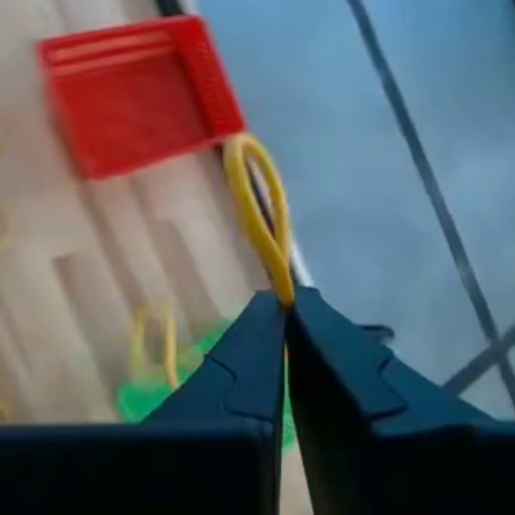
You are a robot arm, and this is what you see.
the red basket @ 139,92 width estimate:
5.8 inches.
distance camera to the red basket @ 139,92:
19.0 inches.
